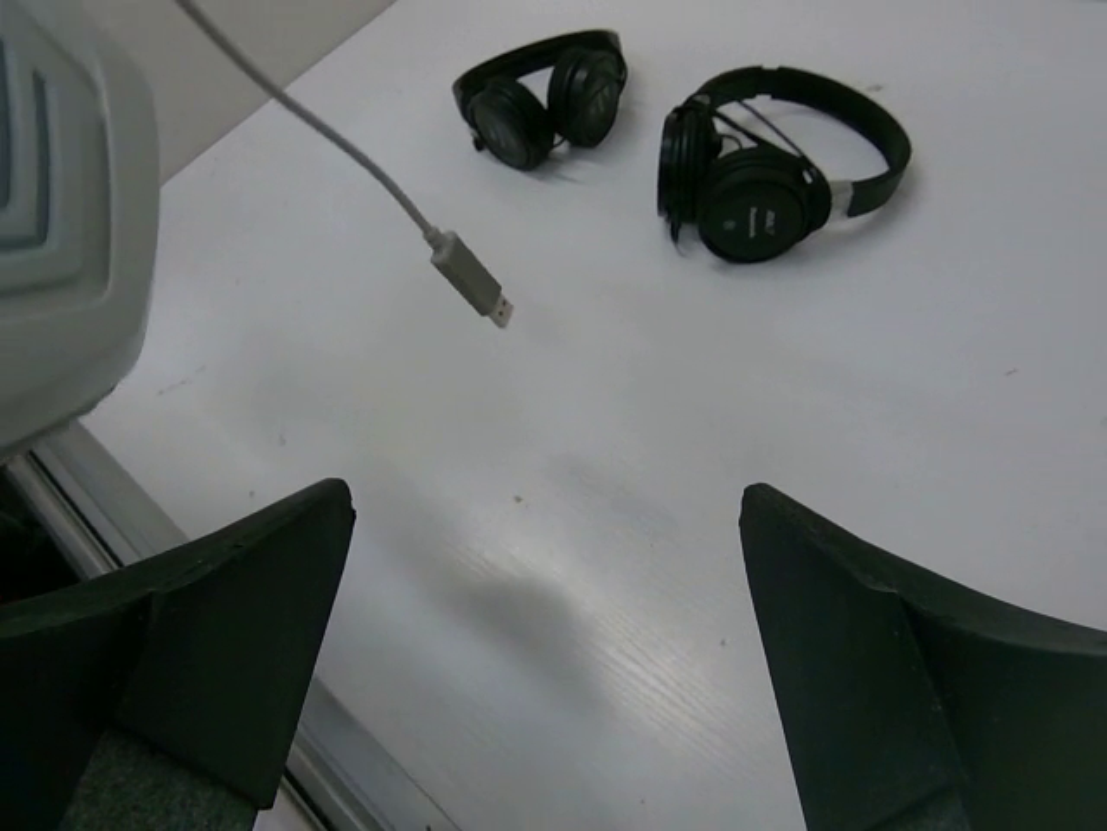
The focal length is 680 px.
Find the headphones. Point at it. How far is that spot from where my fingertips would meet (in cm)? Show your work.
Where the fingertips would meet: pixel (541, 498), depth ~ 14.9 cm
Headphones: pixel (509, 122), depth ~ 51.2 cm
Forward = object depth - fingertip depth = 51.2 - 14.9 = 36.3 cm
Right of the fingertips ~ -3.9 cm
Down from the fingertips ~ -23.7 cm
Straight-line distance = sqrt(forward**2 + right**2 + down**2) = sqrt(36.3**2 + (-3.9)**2 + (-23.7)**2) = 43.5 cm
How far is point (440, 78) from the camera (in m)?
0.67
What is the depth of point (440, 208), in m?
0.55
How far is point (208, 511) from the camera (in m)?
0.44
